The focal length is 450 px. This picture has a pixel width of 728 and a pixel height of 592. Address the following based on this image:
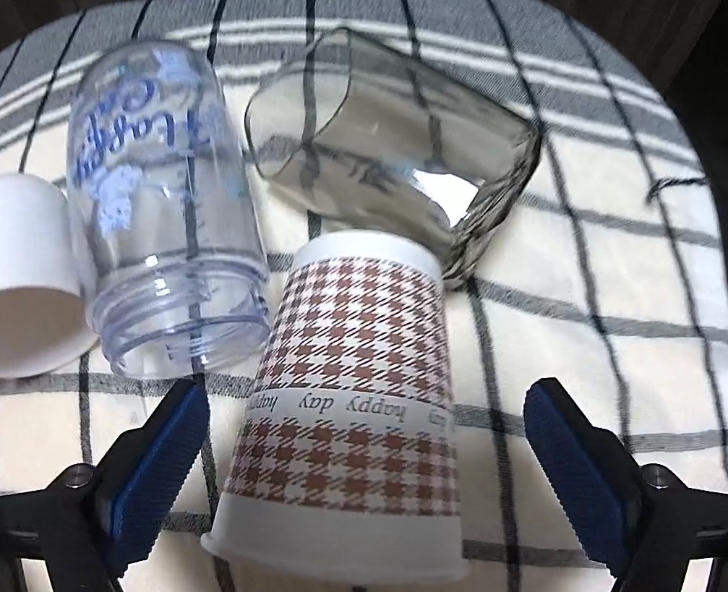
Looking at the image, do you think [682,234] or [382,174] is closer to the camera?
[382,174]

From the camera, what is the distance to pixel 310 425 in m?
0.10

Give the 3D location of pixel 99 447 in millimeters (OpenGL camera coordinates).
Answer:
(-105, -63, -148)

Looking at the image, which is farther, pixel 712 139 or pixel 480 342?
pixel 712 139

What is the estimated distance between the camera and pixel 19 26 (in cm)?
45.6

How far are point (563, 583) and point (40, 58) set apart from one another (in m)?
0.43

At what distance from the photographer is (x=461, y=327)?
0.552ft

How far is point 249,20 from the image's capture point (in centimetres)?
23.1

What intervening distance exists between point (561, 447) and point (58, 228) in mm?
169

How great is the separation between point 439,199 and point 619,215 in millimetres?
113

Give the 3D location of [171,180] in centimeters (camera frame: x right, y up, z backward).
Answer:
(-5.6, 3.3, -11.7)

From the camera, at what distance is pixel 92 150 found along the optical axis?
117 mm

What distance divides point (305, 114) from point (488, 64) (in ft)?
0.44

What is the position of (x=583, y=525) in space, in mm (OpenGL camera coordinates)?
(44, -47, -74)

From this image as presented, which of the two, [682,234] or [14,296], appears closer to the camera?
[14,296]

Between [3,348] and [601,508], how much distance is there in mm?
192

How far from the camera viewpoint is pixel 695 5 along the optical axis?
44.5cm

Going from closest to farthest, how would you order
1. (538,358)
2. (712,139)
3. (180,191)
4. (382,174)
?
1. (180,191)
2. (382,174)
3. (538,358)
4. (712,139)

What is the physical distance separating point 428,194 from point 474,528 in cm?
11.8

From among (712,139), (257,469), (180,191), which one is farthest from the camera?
(712,139)

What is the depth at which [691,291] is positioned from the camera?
0.17 m

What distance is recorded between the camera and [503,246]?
0.18 meters

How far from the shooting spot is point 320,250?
129 mm
